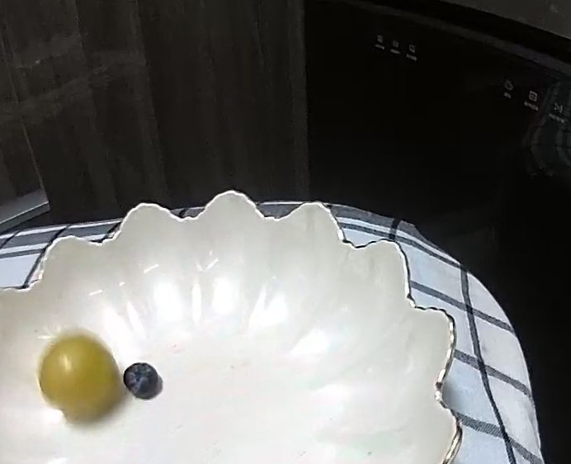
relative depth the spot at pixel (197, 86) wrt the spot at pixel (314, 221) ... 39.5 cm
the spot at pixel (26, 356) z-depth ... 29.7 cm
the spot at pixel (524, 219) depth ... 46.1 cm
camera depth of the spot at pixel (536, 177) ... 43.0 cm
